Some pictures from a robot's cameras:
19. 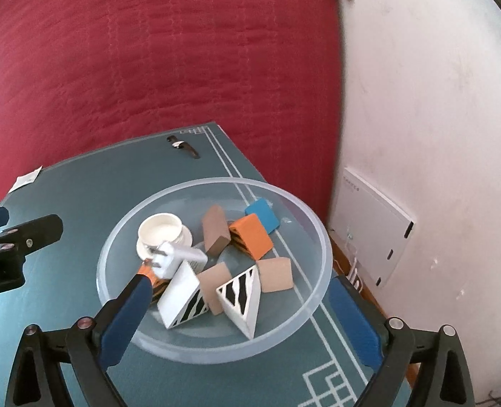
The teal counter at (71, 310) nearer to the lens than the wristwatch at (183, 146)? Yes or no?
Yes

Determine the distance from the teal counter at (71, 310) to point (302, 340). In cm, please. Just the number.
23.2

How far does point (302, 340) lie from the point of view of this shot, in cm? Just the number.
15.0

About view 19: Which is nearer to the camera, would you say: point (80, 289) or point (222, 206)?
point (80, 289)

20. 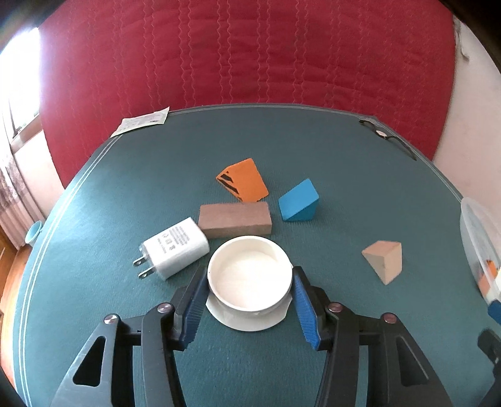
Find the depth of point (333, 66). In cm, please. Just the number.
38.5

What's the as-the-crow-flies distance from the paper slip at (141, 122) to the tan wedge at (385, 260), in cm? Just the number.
51.7

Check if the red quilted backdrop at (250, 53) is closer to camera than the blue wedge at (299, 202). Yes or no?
No

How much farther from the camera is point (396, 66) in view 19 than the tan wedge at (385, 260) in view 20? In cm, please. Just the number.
34.0

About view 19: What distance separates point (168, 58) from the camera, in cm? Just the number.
51.7

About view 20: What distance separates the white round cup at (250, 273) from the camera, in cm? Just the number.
11.4

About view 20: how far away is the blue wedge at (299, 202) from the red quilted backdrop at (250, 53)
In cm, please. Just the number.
46.1

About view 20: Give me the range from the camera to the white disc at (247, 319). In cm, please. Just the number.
10.6

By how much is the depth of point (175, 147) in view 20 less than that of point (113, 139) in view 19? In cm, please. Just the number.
31.3

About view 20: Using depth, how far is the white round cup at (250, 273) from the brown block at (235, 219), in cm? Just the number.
5.4

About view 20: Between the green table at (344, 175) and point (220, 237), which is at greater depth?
green table at (344, 175)

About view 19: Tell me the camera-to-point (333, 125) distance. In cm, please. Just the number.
80.9

